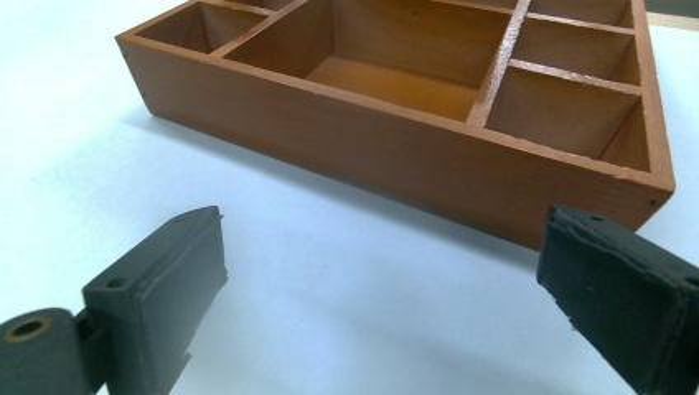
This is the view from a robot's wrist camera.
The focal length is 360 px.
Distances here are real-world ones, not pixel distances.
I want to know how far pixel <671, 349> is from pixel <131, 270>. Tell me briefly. 96 millimetres
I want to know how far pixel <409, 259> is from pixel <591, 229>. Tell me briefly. 87 millimetres
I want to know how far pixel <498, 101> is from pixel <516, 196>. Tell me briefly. 62 millimetres
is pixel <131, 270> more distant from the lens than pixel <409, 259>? no
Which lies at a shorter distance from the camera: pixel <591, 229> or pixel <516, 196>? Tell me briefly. I'd say pixel <591, 229>.
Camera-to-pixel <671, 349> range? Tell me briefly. I'd estimate 62 millimetres.
